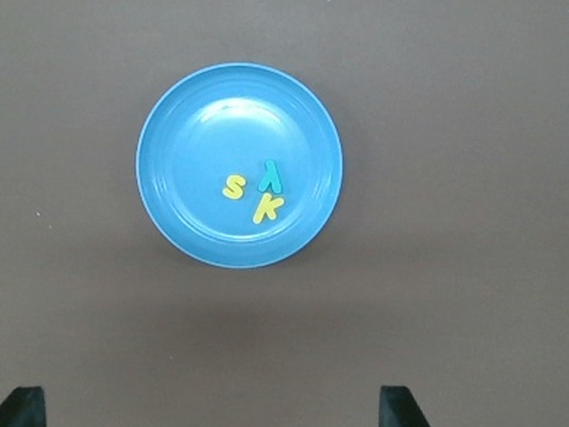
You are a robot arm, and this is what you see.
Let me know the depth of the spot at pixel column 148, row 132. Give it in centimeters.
53 cm
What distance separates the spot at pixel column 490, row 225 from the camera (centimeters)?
58 cm
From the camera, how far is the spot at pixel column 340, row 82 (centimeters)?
55 cm
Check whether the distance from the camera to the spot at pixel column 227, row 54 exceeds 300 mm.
Yep
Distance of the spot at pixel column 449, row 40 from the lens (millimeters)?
550 mm
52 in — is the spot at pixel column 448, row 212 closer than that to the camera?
Yep
